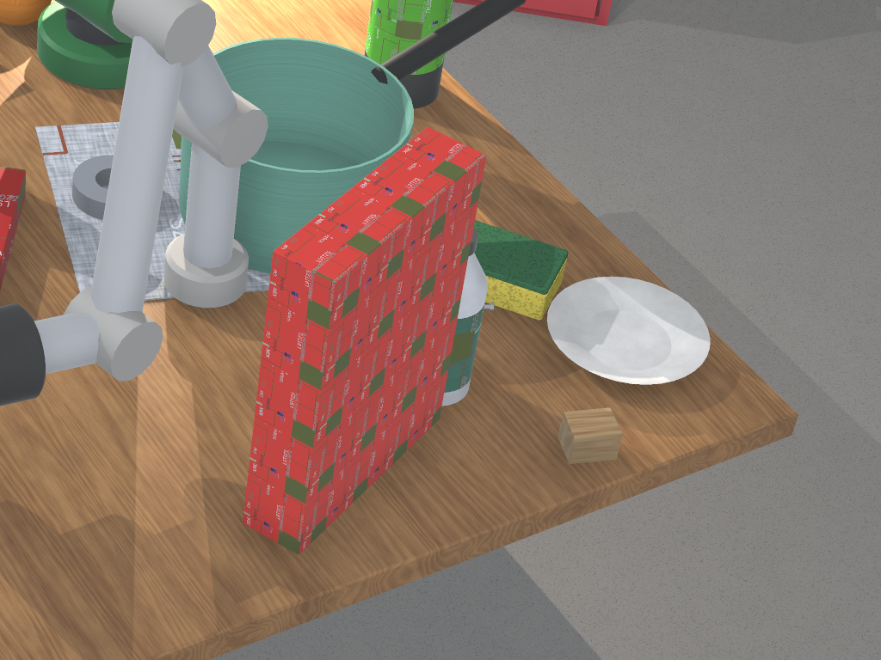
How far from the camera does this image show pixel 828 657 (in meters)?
3.125

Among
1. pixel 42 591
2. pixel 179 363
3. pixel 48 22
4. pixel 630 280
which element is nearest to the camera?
pixel 42 591

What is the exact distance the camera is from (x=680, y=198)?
3.844m

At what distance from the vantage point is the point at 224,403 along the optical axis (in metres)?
1.971

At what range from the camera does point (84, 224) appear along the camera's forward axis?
2119 millimetres

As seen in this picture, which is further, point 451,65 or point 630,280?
point 451,65

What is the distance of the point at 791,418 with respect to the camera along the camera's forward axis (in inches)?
80.89

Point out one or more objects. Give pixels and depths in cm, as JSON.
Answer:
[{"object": "plate", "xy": [628, 330], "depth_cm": 210.3}, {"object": "sponge", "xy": [519, 270], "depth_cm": 209.6}]

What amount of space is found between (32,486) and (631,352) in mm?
532

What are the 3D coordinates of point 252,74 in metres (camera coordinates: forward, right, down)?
(2.186, -0.169, -0.230)

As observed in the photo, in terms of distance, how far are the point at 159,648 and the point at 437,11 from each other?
29.41 inches

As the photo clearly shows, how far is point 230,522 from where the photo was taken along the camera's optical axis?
1868 millimetres

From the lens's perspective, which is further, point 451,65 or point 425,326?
point 451,65

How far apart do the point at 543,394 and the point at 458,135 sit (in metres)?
0.365

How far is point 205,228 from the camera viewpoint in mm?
2014

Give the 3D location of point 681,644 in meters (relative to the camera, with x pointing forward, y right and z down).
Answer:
(3.110, 0.309, 0.402)

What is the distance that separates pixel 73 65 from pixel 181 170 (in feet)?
0.667

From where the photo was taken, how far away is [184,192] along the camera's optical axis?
2122 mm
